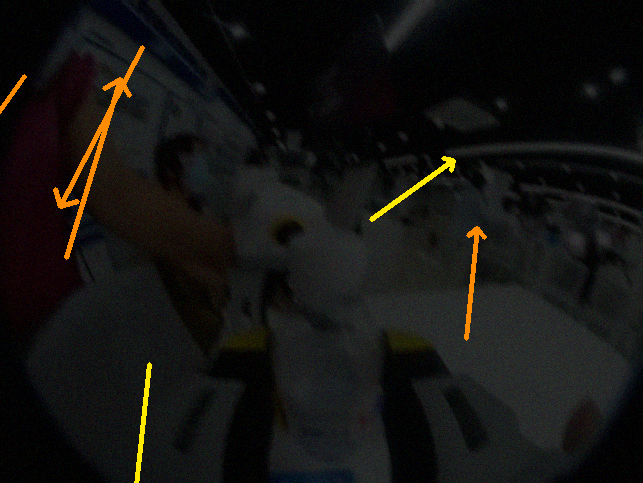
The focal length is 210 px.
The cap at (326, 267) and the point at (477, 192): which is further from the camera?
The point at (477, 192)

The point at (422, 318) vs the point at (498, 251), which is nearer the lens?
The point at (422, 318)

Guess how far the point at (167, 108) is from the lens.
Approximately 125 centimeters

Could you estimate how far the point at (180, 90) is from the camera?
Approximately 134 centimeters

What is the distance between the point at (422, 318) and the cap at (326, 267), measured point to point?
Approximately 53 centimeters

